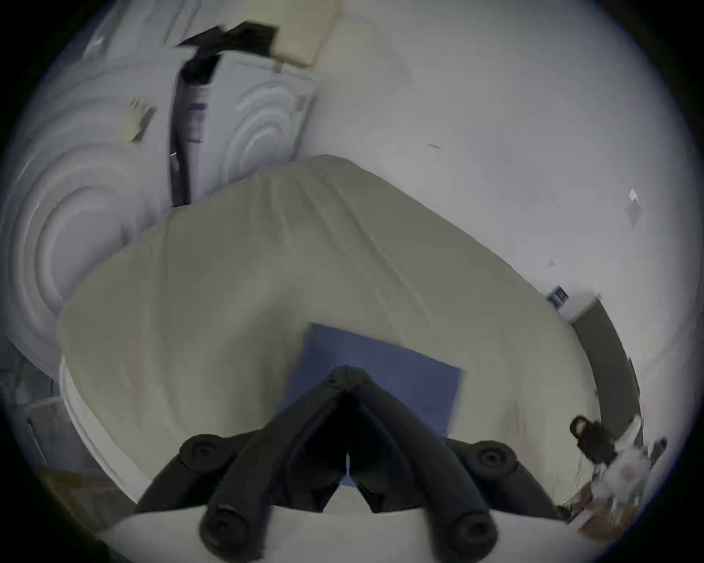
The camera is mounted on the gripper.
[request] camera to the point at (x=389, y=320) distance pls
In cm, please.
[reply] About 33.4 cm from the camera.
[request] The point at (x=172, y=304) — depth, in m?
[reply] 0.223 m.
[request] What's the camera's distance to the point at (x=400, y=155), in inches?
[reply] Roughly 33.2 in from the viewpoint.
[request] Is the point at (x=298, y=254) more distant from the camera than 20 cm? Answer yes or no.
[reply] yes
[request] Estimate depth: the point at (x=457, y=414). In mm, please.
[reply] Close to 255 mm.
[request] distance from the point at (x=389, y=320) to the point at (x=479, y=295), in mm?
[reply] Close to 327 mm.
